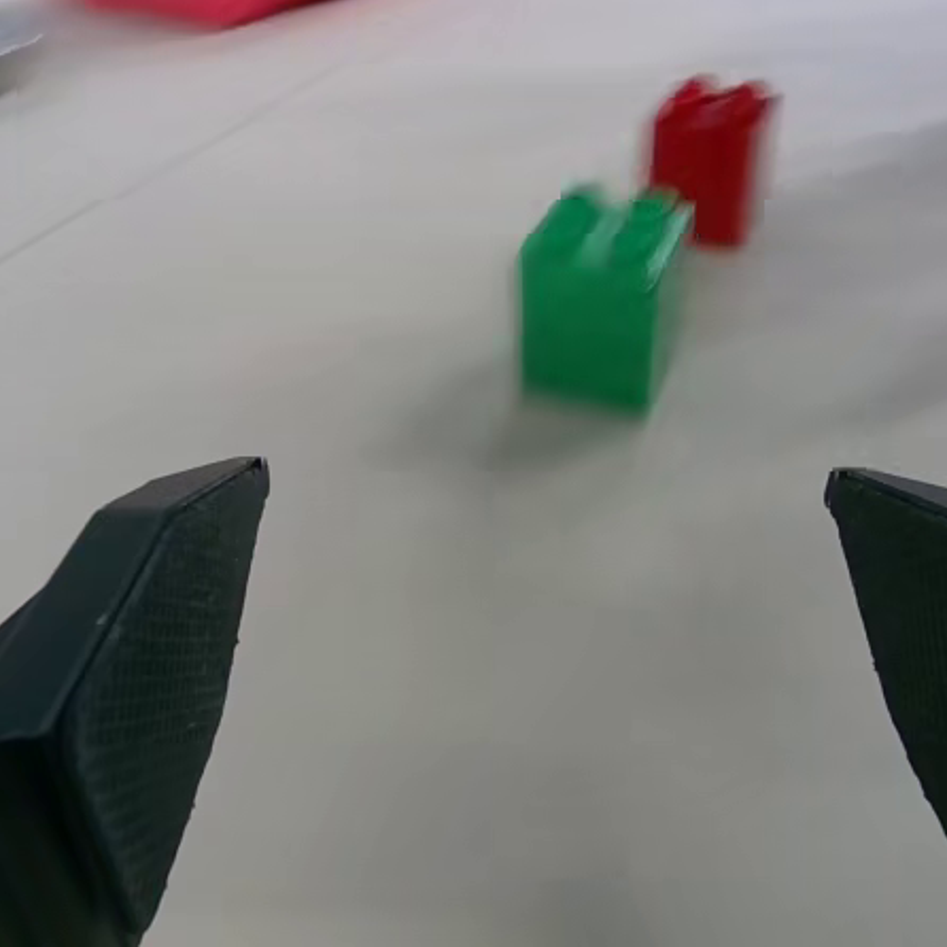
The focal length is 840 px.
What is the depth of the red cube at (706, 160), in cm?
26.5
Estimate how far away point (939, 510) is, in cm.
8.1
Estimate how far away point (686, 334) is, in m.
0.236
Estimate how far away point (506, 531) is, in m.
0.177
